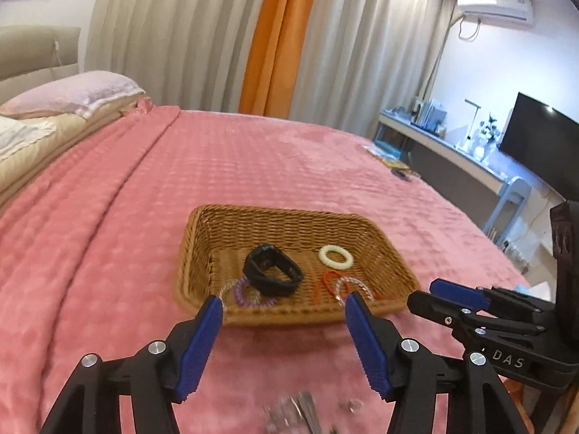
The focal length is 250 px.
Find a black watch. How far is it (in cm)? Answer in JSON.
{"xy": [265, 255], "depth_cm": 29.2}
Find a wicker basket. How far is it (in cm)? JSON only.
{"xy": [221, 234], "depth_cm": 35.0}
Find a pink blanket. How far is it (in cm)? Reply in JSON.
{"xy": [74, 274], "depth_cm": 23.9}
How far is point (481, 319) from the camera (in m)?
0.110
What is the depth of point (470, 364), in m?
0.061
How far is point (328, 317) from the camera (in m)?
0.227
